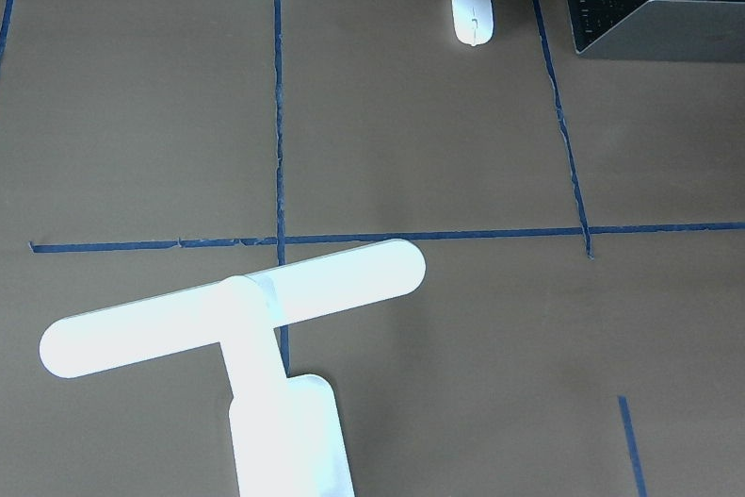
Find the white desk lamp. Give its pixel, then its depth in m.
(286, 435), 0.420 m
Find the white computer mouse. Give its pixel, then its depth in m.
(471, 2), 0.974 m
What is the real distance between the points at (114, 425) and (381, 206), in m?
0.413
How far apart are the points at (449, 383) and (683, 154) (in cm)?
46.9
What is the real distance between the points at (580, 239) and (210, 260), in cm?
48.1
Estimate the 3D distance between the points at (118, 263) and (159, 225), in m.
0.069
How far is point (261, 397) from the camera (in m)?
0.429
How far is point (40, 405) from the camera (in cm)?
74.6
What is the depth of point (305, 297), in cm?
46.8
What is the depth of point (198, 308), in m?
0.460
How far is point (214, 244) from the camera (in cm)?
83.0
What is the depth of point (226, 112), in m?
0.908
